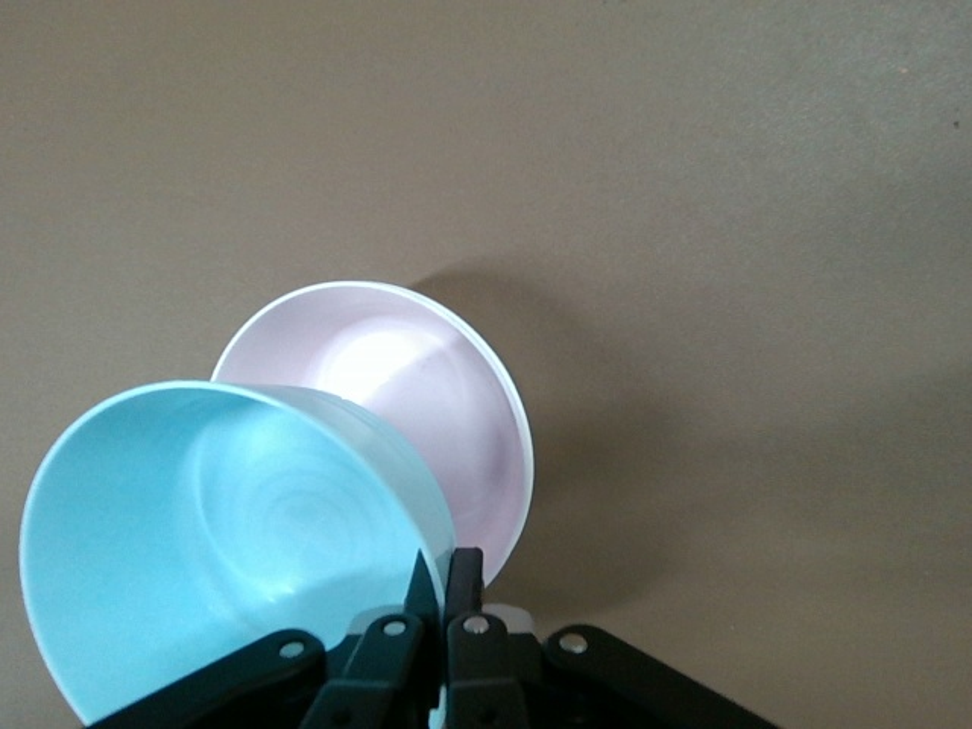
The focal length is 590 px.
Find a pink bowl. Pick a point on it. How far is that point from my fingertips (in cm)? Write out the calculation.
Where the fingertips would meet: pixel (451, 580), depth ~ 16.4 cm
Pink bowl: pixel (433, 403), depth ~ 22.7 cm
Ahead = object depth - fingertip depth = 22.7 - 16.4 = 6.3 cm
Right of the fingertips ~ -1.1 cm
Down from the fingertips ~ -4.6 cm
Total distance = sqrt(ahead**2 + right**2 + down**2) = sqrt(6.3**2 + (-1.1)**2 + (-4.6)**2) = 7.9 cm
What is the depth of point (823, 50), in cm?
18.8
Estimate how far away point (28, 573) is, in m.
0.146
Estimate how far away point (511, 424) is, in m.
0.218
